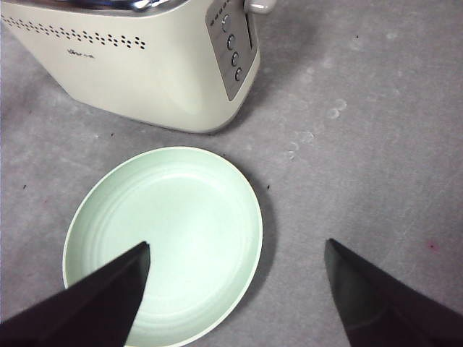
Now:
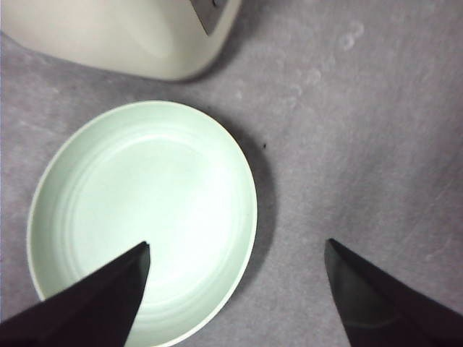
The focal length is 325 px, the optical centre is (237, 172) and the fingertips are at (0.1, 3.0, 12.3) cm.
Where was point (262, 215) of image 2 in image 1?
[265, 241]
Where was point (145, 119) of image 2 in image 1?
[173, 161]
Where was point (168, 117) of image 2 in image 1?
[192, 160]
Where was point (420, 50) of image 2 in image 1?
[389, 122]
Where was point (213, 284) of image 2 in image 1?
[221, 297]
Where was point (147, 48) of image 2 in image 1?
[179, 106]
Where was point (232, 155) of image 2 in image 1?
[243, 190]
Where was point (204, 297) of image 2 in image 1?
[212, 309]
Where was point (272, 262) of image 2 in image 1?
[272, 281]
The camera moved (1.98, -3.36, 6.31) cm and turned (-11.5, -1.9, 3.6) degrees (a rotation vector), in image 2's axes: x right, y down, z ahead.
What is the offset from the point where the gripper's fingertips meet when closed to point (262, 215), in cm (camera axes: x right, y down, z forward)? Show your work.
In image 1: (265, 241)
Lens distortion: small
With the camera's turn undone = (265, 241) rotated by (11.5, 1.9, -3.6) degrees = (277, 173)
Parallax in y = 173 - 215 = -42 px
Pixels from centre = 173 - 172 = 1 px
Depth = (focal length * move down - pixels from centre * move ahead) / parallax = (325 * (-3.36) - 1 * 6.31) / (-42) = (-1092 - 6.31) / (-42) = -1098.31 / (-42) = 26.2 cm
Right of the camera = (x - centre x) * depth / focal length = (262 - 237) * 26.2 / 325 = 2.0 cm
Down from the camera = (y - centre y) * depth / focal length = (215 - 172) * 26.2 / 325 = 3.5 cm
Offset = (right, down, depth) - fingertips = (2.0, 3.5, 26.2) - (0.1, 3.0, 12.3) = (1.9, 0.5, 13.9) cm
Between the fingers? no
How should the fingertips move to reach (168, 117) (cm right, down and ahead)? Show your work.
In image 1: (192, 160)
Lens distortion: small
With the camera's turn undone = (192, 160) rotated by (11.5, 1.9, -3.6) degrees = (199, 96)
Parallax in x = 199 - 168 = 31 px
Pixels from centre = 199 - 237 = -38 px
Depth = (focal length * move right - pixels from centre * move ahead) / parallax = (325 * 1.98 - (-38) * 6.31) / 31 = (643.5 - (-239.78)) / 31 = 883.28 / 31 = 28.5 cm
Right of the camera = (x - centre x) * depth / focal length = (168 - 237) * 28.5 / 325 = -6.1 cm
Down from the camera = (y - centre y) * depth / focal length = (117 - 172) * 28.5 / 325 = -4.8 cm
Offset = (right, down, depth) - fingertips = (-6.1, -4.8, 28.5) - (0.1, 3.0, 12.3) = (-6.2, -7.8, 16.2) cm
Between the fingers? no
